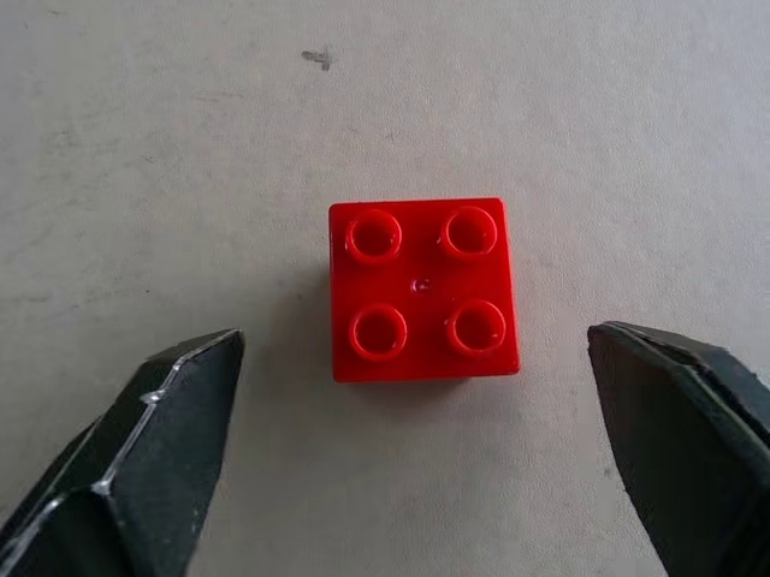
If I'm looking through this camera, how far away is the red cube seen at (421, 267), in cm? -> around 9.0 cm
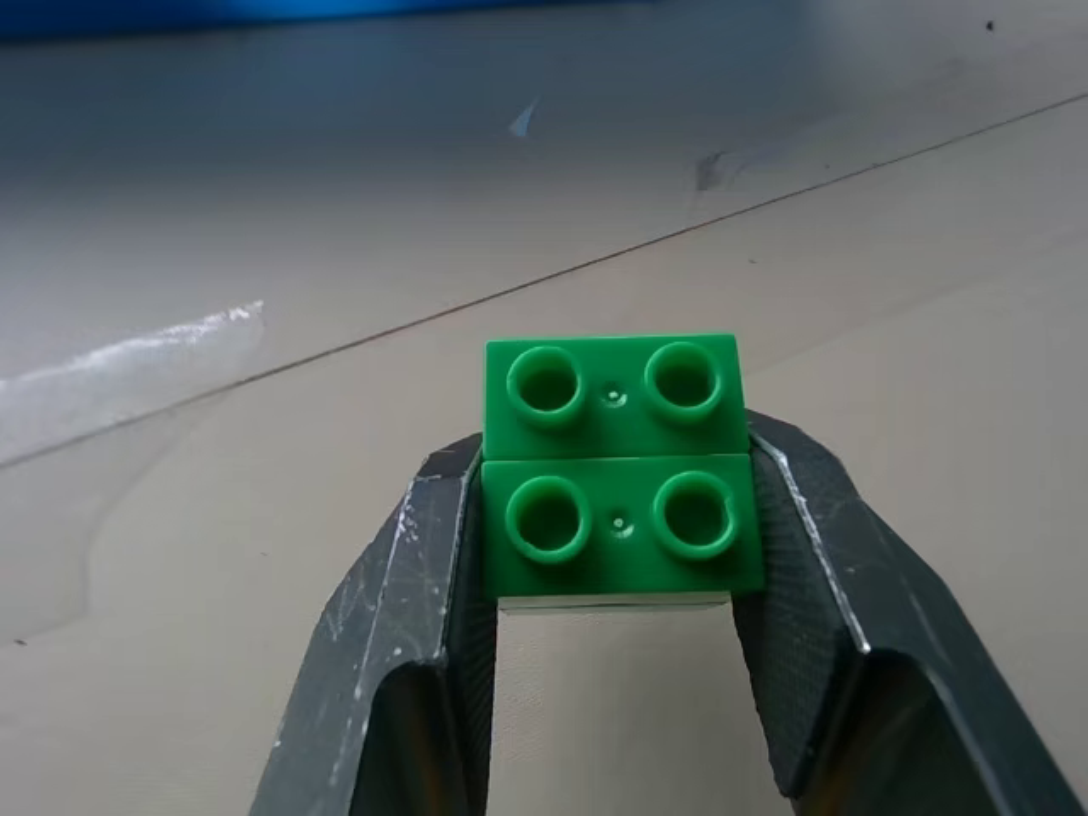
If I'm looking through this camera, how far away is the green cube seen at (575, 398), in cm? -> around 8.3 cm
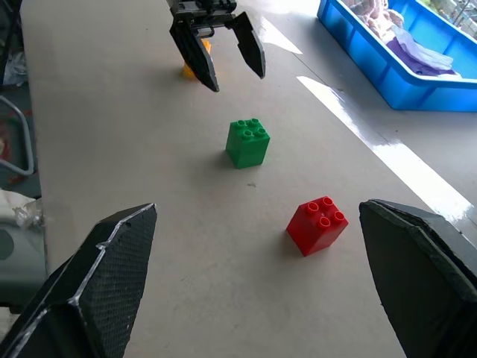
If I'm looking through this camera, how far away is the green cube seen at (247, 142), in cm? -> around 28.1 cm
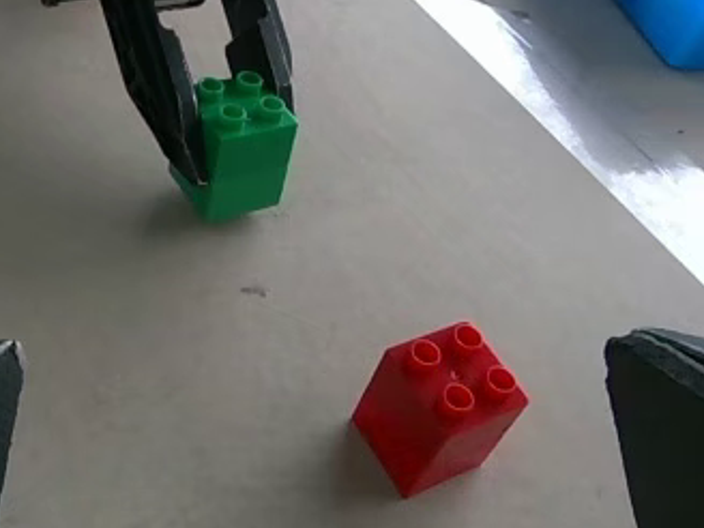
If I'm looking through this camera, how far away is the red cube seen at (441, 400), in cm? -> around 22.2 cm
